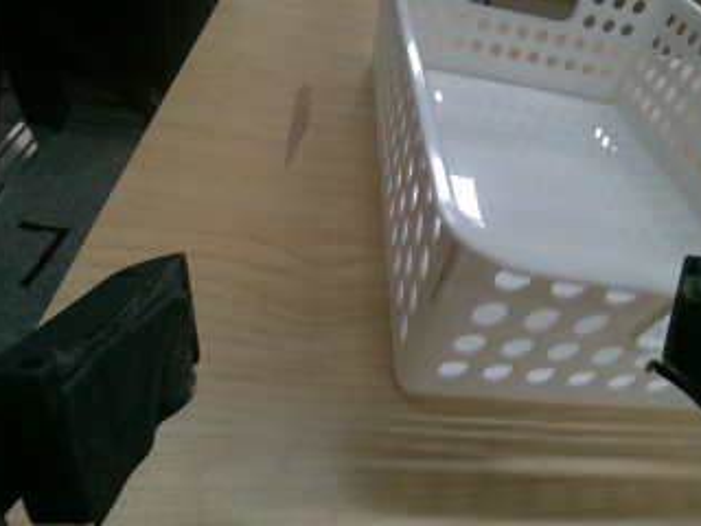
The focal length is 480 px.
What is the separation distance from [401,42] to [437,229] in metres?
0.10

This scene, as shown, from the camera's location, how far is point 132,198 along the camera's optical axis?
211 millimetres

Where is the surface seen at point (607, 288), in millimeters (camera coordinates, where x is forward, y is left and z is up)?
(111, -62, -6)

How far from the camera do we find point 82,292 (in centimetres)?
17.4

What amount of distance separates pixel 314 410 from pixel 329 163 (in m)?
0.14

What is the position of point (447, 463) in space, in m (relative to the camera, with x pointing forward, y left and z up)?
(0.151, -0.032, -0.065)

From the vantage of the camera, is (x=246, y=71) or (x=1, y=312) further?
(x=1, y=312)

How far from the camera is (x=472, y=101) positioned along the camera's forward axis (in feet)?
1.06

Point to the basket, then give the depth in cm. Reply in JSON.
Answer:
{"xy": [432, 165], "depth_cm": 11.7}

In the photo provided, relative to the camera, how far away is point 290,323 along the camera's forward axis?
0.18m

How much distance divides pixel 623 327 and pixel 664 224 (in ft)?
0.56

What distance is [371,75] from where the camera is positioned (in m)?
0.33

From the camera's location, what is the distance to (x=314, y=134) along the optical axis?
0.27 meters

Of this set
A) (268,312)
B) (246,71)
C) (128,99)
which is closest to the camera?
(268,312)

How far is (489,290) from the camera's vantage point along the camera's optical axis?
0.12 metres

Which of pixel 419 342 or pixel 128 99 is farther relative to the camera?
pixel 128 99

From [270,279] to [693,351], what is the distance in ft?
0.48

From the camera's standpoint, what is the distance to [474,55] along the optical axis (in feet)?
1.12
